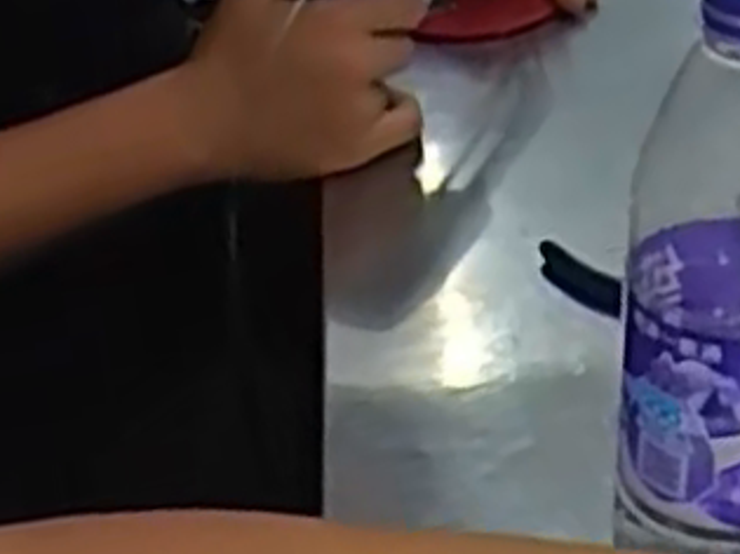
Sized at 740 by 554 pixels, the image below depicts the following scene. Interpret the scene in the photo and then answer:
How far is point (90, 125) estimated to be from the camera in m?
0.746

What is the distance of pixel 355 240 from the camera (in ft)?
2.470

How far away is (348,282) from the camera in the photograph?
761 mm

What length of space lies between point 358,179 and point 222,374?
0.412ft

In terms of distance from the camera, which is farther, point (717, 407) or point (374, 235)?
point (374, 235)

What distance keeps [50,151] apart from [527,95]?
0.268m

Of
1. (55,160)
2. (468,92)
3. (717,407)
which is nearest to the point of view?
(717,407)

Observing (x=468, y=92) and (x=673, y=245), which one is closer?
(x=673, y=245)

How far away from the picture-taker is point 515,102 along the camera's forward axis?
0.831m

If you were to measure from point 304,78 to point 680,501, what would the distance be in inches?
14.24

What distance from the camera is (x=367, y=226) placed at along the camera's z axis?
0.755m

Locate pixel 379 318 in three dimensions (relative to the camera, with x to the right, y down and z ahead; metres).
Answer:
(0.005, 0.021, 0.800)

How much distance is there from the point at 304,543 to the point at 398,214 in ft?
1.365

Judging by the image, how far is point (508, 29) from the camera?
2.965 feet

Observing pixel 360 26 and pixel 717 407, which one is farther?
pixel 360 26

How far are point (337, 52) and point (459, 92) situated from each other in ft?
0.354

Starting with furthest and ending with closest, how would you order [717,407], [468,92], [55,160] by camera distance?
[468,92] > [55,160] > [717,407]

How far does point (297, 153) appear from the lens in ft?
2.506

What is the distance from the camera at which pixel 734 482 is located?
17.67 inches

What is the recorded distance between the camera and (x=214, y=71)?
745 mm

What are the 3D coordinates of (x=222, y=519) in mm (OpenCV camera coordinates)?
(-36, 59, 369)

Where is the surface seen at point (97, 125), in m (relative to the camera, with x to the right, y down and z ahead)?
(-0.136, -0.076, 0.743)

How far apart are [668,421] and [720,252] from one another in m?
0.062
